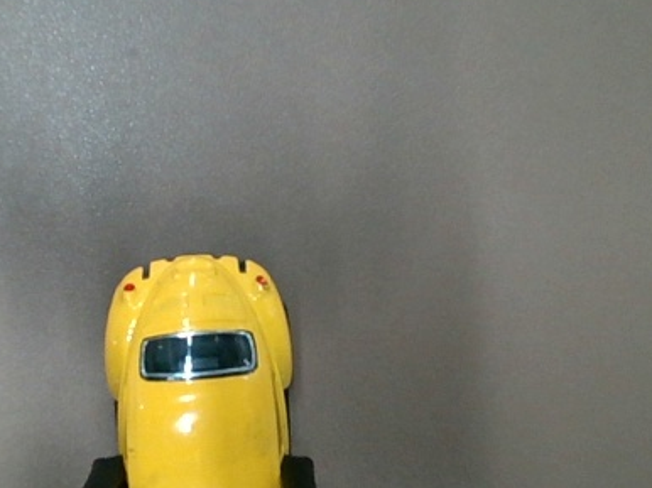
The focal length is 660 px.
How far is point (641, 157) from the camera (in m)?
0.192
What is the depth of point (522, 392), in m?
0.194
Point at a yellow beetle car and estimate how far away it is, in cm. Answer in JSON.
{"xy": [196, 336], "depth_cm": 15.6}
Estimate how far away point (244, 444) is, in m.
0.153
